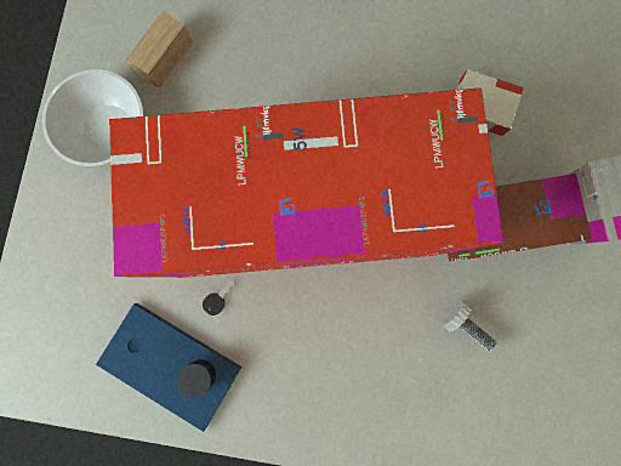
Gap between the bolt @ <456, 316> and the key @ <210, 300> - 19.1 centimetres
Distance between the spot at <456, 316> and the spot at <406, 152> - 16.6 centimetres
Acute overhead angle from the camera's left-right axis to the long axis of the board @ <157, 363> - 30°
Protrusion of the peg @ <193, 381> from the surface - 1.9 centimetres
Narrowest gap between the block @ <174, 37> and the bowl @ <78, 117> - 1.6 centimetres
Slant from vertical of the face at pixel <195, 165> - 90°
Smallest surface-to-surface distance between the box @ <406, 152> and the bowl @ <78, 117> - 3.8 centimetres
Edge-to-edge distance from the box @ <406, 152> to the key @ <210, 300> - 0.7 centimetres
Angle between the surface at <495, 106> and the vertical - 90°
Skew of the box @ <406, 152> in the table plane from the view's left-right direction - 5°
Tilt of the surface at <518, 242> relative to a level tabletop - 0°
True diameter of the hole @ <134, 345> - 1.2 centimetres
